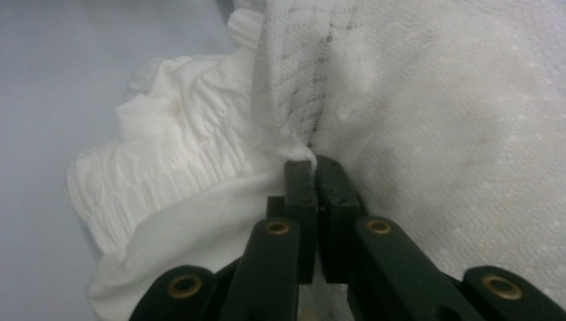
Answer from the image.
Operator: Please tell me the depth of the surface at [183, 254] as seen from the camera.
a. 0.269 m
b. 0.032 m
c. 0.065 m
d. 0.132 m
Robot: d
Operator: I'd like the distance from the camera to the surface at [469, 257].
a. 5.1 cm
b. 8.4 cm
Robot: b
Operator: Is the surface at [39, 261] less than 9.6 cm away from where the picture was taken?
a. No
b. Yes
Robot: a
